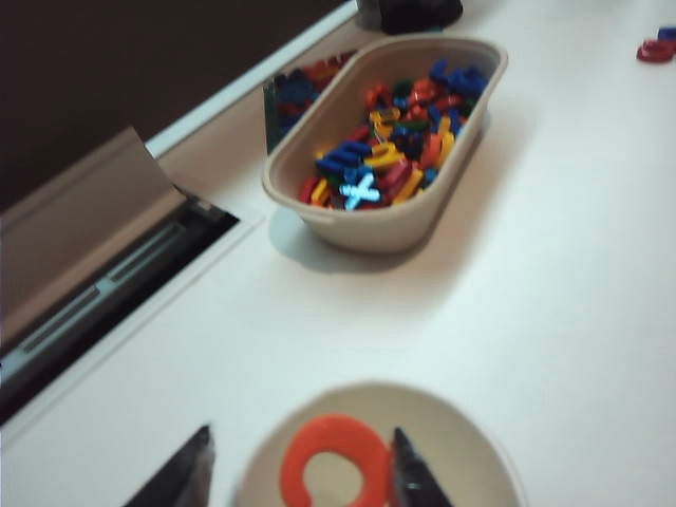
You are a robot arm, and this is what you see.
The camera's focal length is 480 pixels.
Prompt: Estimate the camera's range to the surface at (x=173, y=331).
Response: Close to 287 mm.

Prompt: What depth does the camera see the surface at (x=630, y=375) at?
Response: It's 208 mm away.

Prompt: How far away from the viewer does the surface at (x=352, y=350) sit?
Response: I'd say 249 mm.

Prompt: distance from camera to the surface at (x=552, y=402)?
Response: Estimated at 208 mm.

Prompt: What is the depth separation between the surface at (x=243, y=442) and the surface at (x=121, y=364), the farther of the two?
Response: It's 50 mm farther away.

